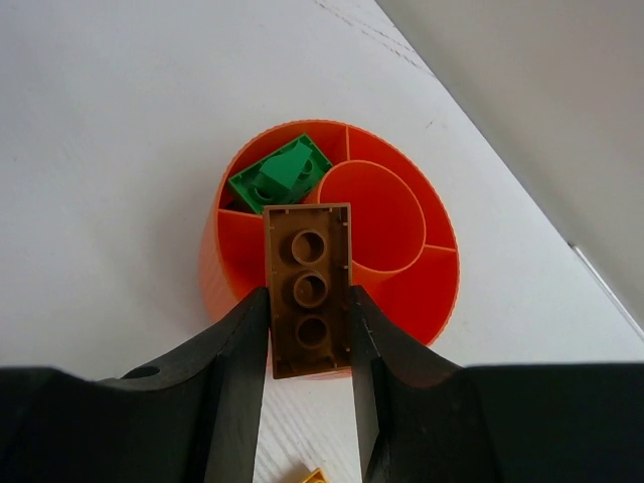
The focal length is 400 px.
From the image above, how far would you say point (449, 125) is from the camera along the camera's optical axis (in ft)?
1.46

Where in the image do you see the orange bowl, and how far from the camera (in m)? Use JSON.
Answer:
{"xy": [208, 270], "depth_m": 0.204}

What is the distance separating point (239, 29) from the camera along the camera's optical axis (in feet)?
1.21

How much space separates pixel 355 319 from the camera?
0.377 ft

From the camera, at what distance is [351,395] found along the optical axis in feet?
0.93

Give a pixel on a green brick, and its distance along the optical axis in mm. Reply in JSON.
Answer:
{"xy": [283, 176], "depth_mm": 207}

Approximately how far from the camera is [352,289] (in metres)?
0.14

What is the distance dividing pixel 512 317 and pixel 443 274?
18.2 centimetres

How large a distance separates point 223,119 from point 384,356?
28.9 centimetres

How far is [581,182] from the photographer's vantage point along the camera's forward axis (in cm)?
45.0

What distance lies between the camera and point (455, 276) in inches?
9.34

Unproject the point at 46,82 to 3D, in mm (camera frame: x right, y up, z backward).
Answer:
(-194, 113, -274)

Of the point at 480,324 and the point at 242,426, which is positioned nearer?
the point at 242,426

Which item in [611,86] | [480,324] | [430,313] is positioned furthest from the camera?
[611,86]

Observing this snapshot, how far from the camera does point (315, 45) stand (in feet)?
1.32

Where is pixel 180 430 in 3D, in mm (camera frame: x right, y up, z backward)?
(-21, -27, -57)

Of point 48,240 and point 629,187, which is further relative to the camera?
point 629,187

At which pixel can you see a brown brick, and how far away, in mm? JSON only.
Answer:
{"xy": [308, 287], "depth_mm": 147}

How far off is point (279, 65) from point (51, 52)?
180 mm

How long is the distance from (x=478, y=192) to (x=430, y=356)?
37.9 cm
